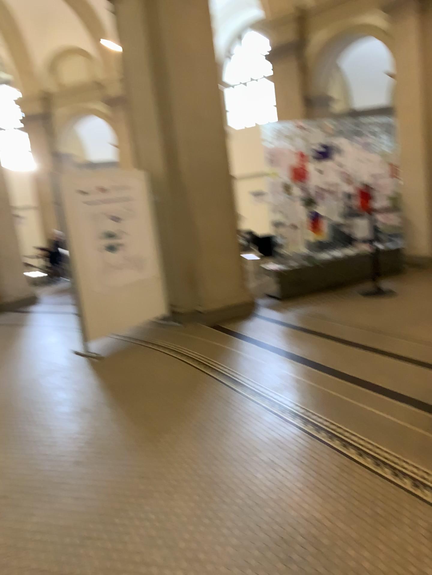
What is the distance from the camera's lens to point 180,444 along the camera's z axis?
2.98 meters

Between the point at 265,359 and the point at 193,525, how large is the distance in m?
2.17

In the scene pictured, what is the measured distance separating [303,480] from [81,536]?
1.11 m

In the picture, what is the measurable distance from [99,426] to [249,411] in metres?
1.06

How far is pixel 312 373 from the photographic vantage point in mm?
3863

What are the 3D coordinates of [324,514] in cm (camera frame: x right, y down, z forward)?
(49, 104, 218)

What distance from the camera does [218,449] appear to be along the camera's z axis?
2.87 m

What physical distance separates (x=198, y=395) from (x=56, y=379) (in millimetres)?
1556

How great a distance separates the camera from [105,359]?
16.2 feet

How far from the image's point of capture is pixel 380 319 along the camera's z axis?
494 cm

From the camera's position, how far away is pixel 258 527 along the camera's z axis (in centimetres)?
215

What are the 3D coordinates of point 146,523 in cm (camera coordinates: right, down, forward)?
(-34, 113, 229)

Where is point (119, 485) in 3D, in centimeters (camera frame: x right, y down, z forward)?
(-53, 109, 263)

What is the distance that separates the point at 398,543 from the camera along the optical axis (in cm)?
196

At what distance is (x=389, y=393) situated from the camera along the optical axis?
331cm

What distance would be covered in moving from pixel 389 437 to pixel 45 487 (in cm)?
196

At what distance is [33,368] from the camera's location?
4.91m
